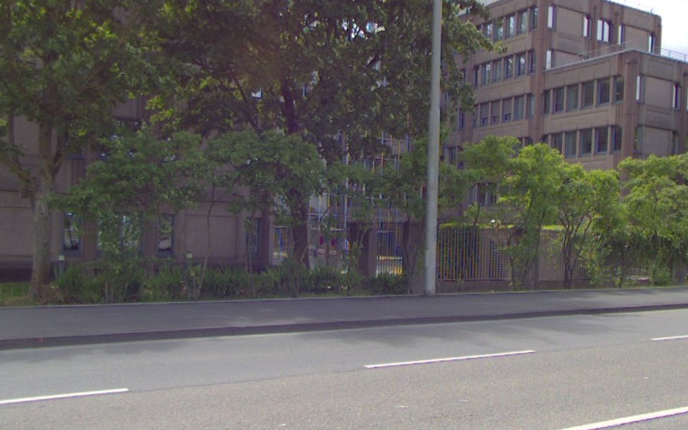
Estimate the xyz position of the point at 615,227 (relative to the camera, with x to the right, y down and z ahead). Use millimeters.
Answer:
(9288, 438, 23706)

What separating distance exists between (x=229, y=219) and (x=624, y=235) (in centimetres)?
1592

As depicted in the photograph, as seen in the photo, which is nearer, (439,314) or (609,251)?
(439,314)

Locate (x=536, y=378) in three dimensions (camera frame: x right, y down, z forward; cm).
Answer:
(217, 178, 770)

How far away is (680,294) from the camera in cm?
1868

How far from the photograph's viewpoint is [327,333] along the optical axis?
1082 cm

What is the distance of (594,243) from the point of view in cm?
2612

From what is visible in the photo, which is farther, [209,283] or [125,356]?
[209,283]

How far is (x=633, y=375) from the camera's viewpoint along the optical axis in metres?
7.80

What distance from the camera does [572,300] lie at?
16.1 meters

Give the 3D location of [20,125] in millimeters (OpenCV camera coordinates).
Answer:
(-11913, -3167, 24615)

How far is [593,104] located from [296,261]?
110ft

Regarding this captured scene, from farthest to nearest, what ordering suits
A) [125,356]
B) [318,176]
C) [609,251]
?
[609,251]
[318,176]
[125,356]

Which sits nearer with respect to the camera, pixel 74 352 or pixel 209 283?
pixel 74 352

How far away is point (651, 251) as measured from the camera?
2824 centimetres

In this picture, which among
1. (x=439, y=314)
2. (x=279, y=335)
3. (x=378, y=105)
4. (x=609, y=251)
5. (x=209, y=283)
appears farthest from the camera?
(x=609, y=251)

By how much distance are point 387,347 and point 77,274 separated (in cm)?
960

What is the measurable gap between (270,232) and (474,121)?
29.2 m

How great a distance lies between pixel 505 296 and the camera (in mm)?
16303

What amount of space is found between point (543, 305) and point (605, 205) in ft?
28.4

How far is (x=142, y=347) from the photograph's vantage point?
29.9 feet

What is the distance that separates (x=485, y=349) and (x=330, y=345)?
2.21 meters

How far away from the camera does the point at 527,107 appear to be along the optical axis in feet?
165
